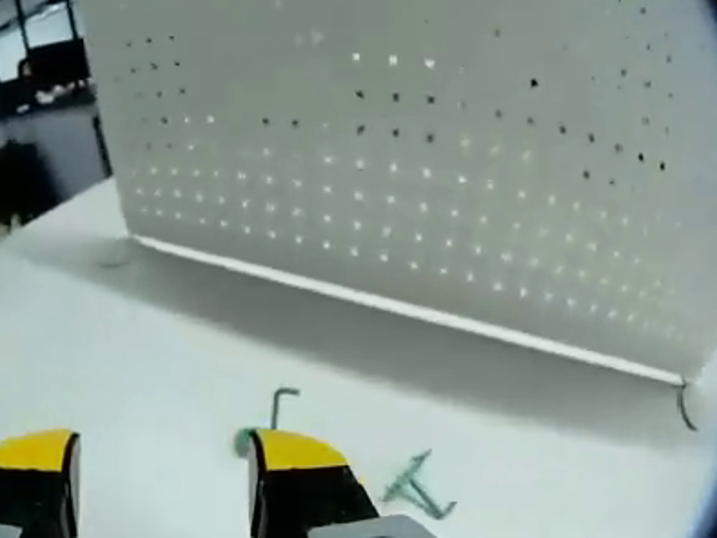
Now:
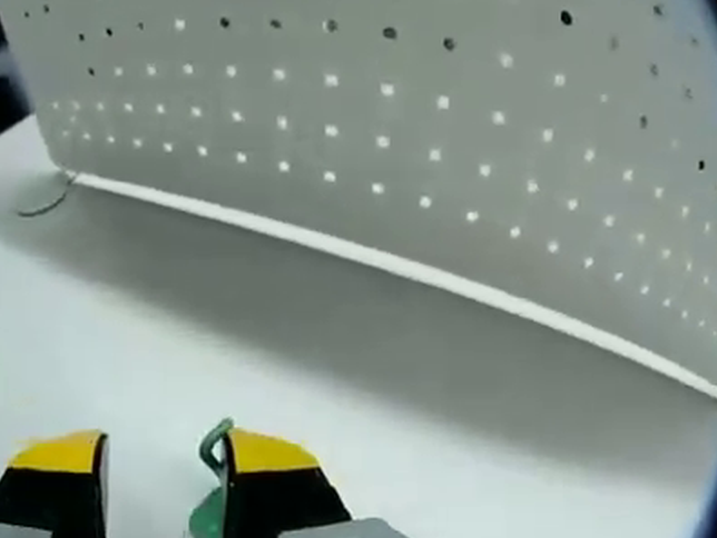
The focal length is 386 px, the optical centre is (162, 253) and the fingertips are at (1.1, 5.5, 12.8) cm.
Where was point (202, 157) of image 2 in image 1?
[246, 233]
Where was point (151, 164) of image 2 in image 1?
[206, 235]
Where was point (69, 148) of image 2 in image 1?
[144, 220]
